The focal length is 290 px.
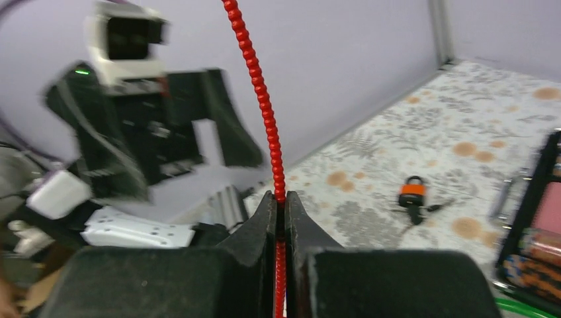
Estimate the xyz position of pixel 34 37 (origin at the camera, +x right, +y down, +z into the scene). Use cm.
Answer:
(-47.8, -24.0, 54.5)

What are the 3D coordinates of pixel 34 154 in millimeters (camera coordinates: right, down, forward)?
(-565, -19, 644)

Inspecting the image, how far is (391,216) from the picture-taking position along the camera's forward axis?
0.53 metres

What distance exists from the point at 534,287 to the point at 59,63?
34.06 inches

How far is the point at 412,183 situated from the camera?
549mm

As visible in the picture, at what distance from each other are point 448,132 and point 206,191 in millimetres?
641

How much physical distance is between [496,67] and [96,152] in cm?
84.0

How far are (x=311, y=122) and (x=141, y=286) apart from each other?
80.3cm

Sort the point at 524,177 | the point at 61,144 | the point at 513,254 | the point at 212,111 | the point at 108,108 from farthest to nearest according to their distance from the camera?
the point at 61,144, the point at 524,177, the point at 513,254, the point at 212,111, the point at 108,108

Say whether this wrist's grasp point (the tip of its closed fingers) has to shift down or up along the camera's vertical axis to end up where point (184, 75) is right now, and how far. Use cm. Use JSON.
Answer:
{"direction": "up", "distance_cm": 10.1}

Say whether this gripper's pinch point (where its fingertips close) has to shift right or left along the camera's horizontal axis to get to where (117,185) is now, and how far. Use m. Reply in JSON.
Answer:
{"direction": "left", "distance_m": 0.126}

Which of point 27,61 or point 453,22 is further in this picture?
point 453,22

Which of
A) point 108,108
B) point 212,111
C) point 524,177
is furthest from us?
point 524,177

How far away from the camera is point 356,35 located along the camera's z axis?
2.398ft

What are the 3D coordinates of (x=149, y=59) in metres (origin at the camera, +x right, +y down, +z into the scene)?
(-0.124, -0.095, 0.264)

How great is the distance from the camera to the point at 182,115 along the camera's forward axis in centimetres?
27.0

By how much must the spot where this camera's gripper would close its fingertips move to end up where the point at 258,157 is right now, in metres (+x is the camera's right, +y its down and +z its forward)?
(-0.020, -0.022, 0.096)

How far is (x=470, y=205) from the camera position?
47.7 centimetres

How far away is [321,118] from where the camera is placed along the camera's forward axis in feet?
2.70

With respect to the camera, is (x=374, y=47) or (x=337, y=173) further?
(x=374, y=47)

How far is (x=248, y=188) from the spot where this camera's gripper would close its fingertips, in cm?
69.4

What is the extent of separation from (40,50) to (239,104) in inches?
16.15

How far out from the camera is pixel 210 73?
0.28 meters

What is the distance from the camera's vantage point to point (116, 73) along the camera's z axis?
0.797 ft

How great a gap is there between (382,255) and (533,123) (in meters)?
0.68

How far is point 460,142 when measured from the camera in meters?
0.58
